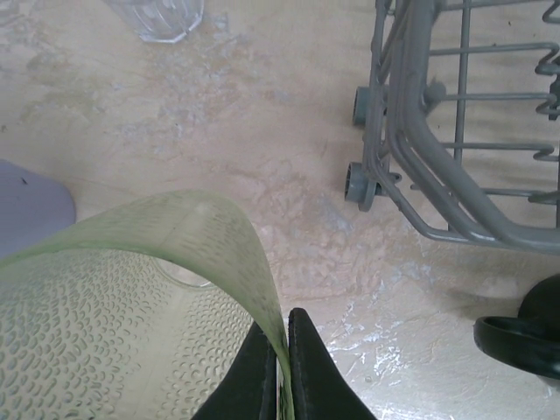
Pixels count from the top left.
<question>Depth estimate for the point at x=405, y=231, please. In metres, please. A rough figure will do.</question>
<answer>0.23</answer>
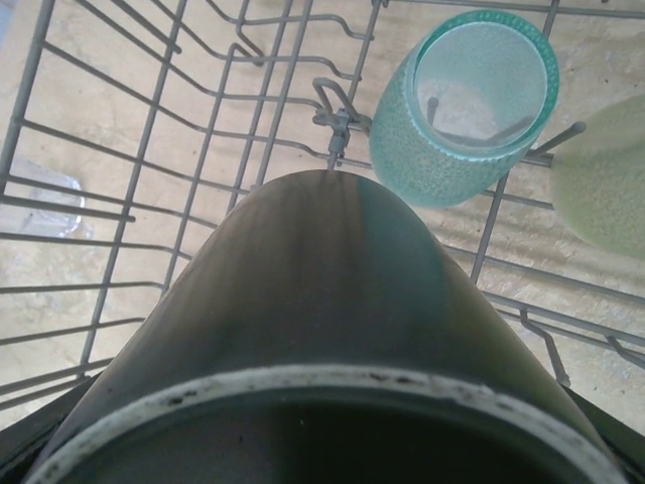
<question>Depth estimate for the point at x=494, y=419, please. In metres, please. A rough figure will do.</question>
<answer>0.05</answer>
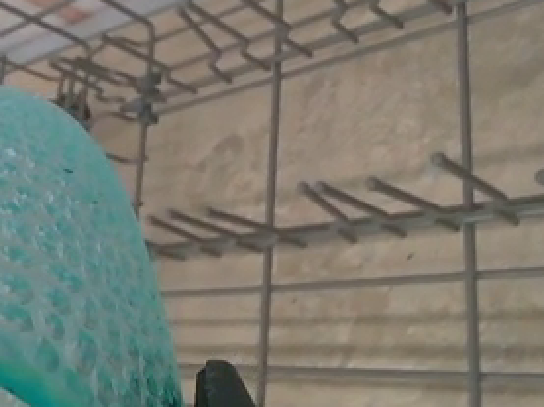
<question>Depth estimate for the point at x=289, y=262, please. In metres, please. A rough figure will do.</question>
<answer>0.44</answer>
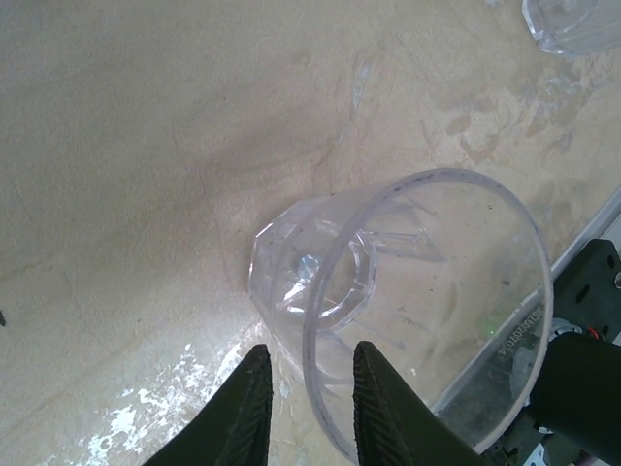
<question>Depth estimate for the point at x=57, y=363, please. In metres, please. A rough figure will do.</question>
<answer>0.14</answer>
